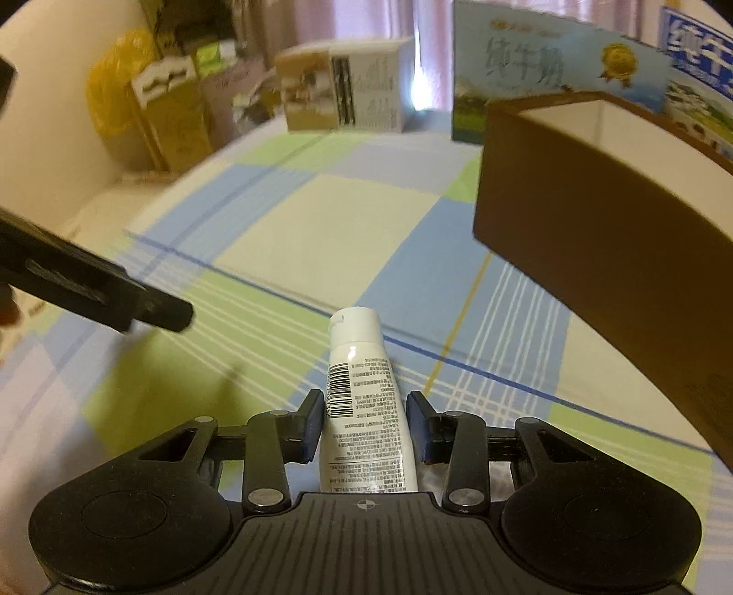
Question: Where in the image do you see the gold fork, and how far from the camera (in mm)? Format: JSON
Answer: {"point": null, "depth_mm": null}

